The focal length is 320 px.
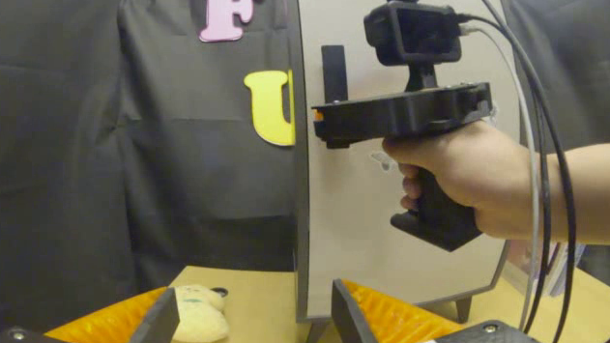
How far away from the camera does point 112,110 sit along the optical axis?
1078mm

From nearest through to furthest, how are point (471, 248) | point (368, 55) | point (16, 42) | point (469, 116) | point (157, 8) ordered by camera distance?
point (469, 116)
point (368, 55)
point (471, 248)
point (16, 42)
point (157, 8)

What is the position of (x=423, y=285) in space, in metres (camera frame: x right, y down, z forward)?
(0.211, 0.226, 0.476)

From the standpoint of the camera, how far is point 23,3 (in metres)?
0.559

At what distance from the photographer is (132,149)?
114.6cm

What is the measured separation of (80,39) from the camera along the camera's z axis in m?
0.877

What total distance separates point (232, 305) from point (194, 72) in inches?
40.57

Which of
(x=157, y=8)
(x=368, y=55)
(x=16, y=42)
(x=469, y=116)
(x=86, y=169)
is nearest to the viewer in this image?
(x=469, y=116)

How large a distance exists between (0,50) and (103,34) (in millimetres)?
546

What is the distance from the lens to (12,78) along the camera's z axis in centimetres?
60.8

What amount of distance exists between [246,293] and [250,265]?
531 mm

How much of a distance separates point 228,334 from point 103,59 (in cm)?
125.1

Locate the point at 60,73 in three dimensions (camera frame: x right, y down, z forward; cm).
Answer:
(-88.3, -38.0, 81.1)

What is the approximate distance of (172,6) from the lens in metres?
1.151

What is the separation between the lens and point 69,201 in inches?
35.36

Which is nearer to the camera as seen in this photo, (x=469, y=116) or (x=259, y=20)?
(x=469, y=116)

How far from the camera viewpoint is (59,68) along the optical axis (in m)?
0.804

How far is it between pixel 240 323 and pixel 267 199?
65.8cm

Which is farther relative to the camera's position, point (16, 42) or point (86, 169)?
point (86, 169)

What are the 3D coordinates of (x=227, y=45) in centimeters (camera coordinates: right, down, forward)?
(-32.2, -61.3, 119.6)

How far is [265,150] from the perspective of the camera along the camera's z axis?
1.214m

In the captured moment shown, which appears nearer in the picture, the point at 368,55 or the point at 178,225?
the point at 368,55

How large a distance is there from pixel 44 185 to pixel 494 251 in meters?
1.276
